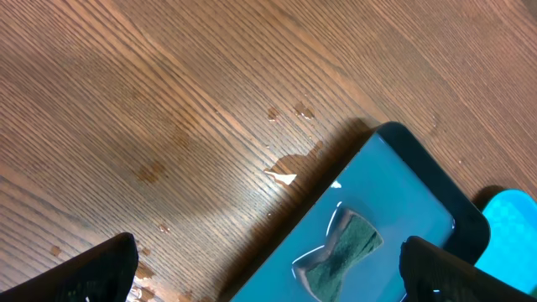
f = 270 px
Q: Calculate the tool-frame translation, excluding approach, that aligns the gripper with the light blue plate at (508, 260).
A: I'd say 30.9 cm to the right and 20.8 cm down.
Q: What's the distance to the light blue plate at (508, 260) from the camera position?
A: About 34.9 cm from the camera.
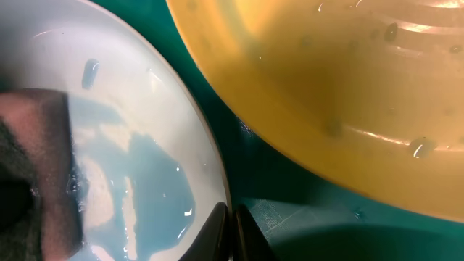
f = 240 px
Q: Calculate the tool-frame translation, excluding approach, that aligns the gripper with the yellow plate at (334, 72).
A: I'd say 3.7 cm to the right and 5.5 cm up.
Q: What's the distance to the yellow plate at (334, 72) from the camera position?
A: About 8.2 cm from the camera.
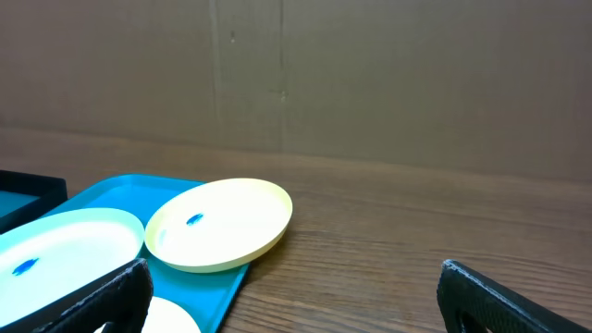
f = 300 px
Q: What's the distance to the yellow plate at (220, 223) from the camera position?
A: About 40.6 cm from the camera.
